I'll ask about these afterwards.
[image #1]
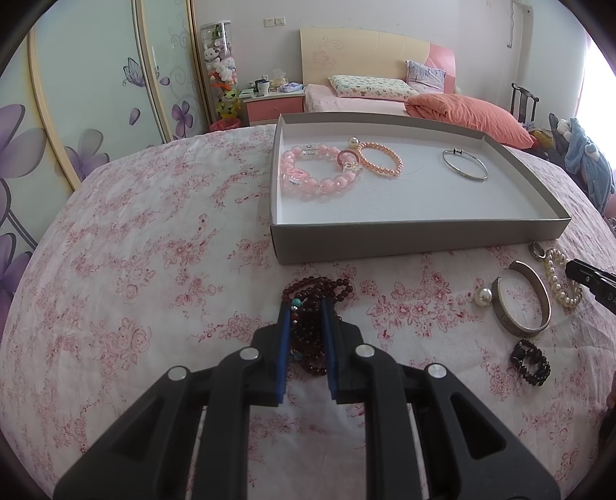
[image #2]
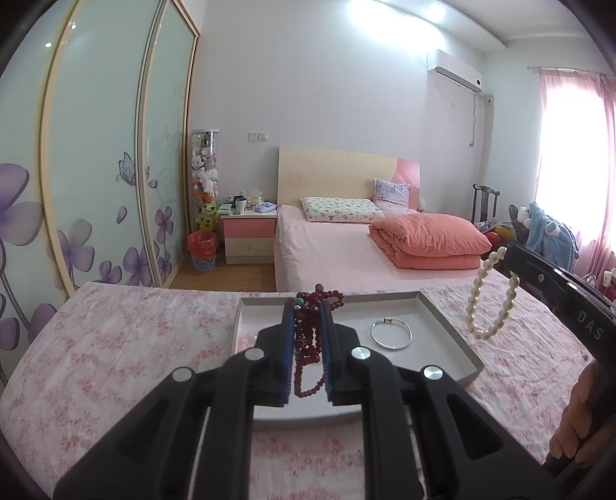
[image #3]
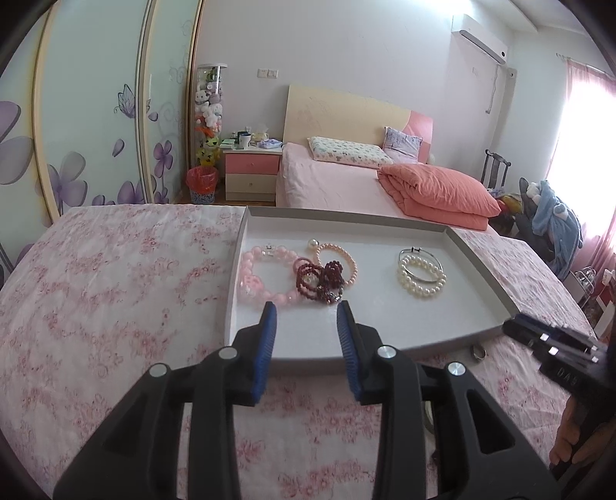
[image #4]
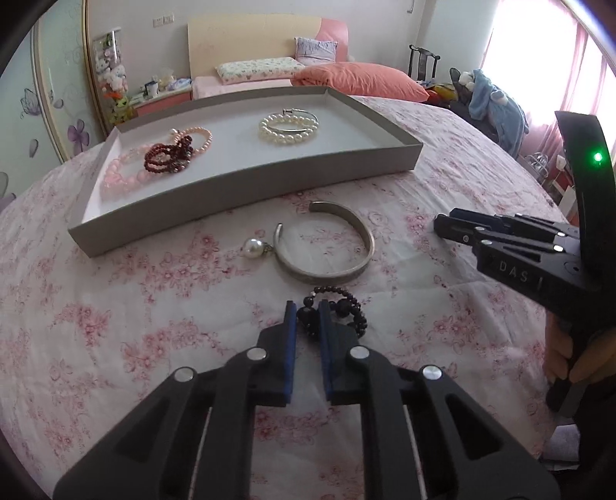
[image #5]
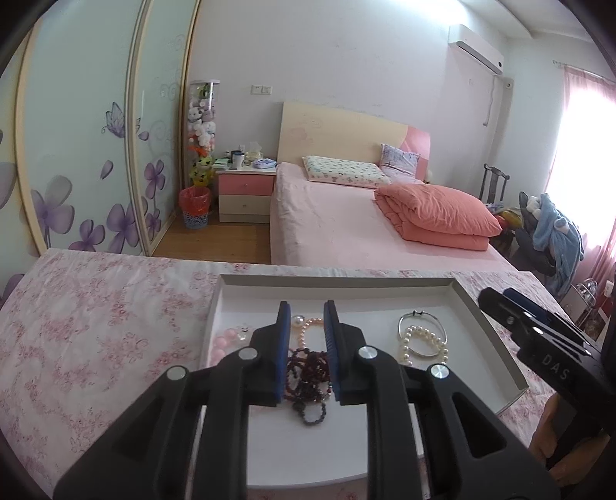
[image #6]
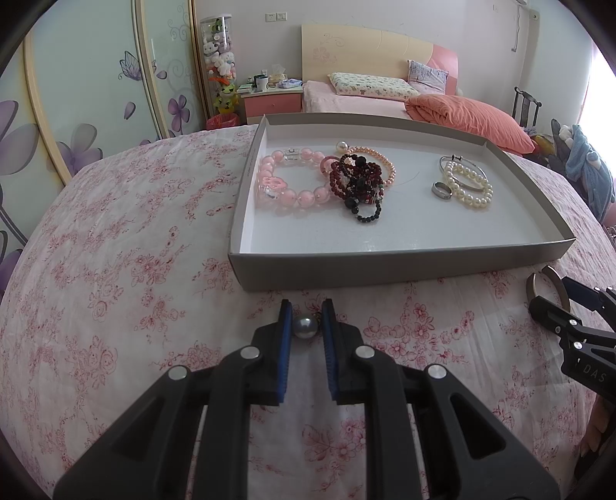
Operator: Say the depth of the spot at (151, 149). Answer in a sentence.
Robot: The range from the camera to the spot at (151, 149) is 282 mm.
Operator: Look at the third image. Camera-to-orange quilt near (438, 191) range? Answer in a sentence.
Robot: Measured from the camera, the orange quilt near (438, 191) is 1078 mm away.
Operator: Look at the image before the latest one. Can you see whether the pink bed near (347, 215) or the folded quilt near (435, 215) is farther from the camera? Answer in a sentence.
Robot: Given the pink bed near (347, 215) and the folded quilt near (435, 215), the farther one from the lens is the pink bed.
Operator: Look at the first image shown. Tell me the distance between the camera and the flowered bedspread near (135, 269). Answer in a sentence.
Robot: The flowered bedspread near (135, 269) lies at roughly 156 mm from the camera.
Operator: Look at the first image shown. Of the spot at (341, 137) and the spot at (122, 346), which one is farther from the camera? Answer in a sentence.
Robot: From the camera's viewpoint, the farther of the spot at (122, 346) and the spot at (341, 137) is the spot at (341, 137).
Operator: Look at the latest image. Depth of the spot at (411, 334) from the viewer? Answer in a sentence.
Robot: From the lens, the spot at (411, 334) is about 120 mm away.
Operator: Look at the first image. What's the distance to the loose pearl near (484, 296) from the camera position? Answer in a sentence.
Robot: The z-distance from the camera to the loose pearl near (484, 296) is 124 mm.
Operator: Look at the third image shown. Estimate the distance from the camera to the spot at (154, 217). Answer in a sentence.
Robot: The distance between the lens and the spot at (154, 217) is 309 mm.
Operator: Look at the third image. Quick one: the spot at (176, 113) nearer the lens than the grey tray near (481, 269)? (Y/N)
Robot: N.
